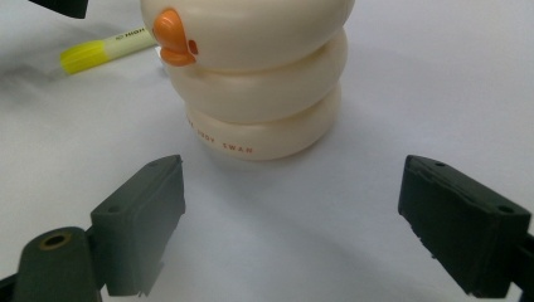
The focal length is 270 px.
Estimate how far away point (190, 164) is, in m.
0.175
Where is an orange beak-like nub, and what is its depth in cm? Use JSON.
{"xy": [169, 33], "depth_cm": 10.5}
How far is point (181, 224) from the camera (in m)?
0.149
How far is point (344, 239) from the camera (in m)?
0.136
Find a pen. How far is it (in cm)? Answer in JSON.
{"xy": [87, 54], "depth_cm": 25.4}
